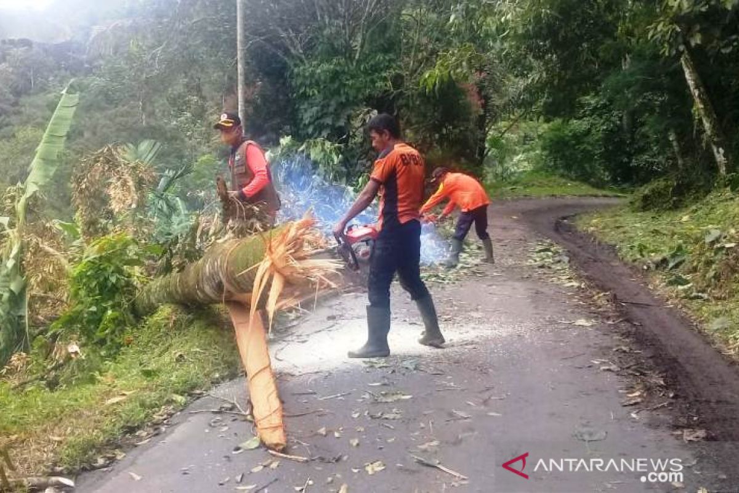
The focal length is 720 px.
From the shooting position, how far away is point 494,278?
29.7ft

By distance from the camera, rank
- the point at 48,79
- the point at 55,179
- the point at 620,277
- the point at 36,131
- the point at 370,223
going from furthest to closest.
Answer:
the point at 48,79 → the point at 36,131 → the point at 55,179 → the point at 370,223 → the point at 620,277

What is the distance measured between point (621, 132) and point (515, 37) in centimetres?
1268

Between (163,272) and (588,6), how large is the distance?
446 inches

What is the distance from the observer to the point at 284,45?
17.6 meters

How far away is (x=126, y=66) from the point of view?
1753 centimetres

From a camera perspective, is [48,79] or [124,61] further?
[48,79]

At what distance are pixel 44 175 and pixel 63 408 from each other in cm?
235

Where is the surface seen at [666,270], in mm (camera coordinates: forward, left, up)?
(8836, -3671, -301)

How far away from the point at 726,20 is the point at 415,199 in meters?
6.82

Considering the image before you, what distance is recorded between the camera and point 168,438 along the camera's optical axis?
4633 mm

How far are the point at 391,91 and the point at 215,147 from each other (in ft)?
15.0

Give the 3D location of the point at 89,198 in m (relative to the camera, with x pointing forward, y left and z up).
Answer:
(9.59, 3.75, 0.64)

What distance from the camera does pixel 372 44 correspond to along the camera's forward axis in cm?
1736

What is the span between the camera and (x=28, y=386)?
6.66m

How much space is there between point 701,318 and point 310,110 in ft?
39.0

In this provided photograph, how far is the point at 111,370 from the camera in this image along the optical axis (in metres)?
6.20

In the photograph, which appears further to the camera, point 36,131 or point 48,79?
point 48,79

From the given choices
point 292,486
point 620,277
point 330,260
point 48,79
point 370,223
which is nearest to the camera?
point 292,486

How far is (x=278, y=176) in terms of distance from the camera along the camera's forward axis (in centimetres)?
1327

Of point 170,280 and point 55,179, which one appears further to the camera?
point 55,179

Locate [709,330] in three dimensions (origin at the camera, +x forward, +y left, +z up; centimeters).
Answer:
(648, -308, -76)

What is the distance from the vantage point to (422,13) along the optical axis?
57.5 ft
